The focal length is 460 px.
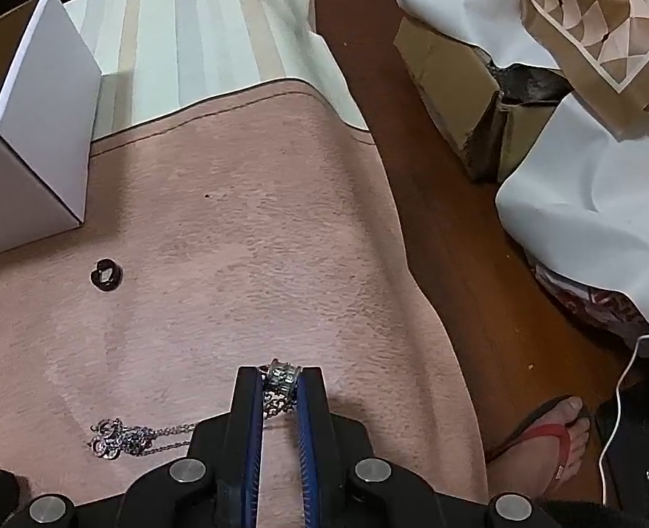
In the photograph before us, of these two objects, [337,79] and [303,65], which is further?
[337,79]

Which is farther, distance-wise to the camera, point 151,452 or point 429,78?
point 429,78

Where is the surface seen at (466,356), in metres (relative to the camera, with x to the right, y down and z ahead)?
(0.193, 0.123, 0.587)

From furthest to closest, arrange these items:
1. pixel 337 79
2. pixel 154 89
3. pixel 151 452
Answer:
pixel 337 79, pixel 154 89, pixel 151 452

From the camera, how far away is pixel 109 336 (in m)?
0.17

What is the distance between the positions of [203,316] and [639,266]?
0.46m

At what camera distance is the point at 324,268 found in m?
0.17

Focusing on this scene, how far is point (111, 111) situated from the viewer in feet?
0.74

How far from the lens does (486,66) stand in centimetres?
54.2

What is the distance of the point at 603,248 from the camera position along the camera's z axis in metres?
0.46

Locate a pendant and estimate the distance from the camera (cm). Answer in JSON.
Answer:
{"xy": [120, 437], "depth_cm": 14.8}

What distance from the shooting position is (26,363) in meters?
0.16

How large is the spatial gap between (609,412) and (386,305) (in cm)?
52.8

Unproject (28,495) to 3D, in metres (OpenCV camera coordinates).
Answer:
(-0.117, 0.095, 0.138)

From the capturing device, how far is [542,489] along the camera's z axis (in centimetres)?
44.7

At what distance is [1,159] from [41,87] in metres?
0.05

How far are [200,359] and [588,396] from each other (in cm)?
57.6

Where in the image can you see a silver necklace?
(280,380)

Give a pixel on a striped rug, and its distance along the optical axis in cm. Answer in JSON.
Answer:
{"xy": [201, 14], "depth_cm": 25.9}

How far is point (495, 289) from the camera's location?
62.2 cm
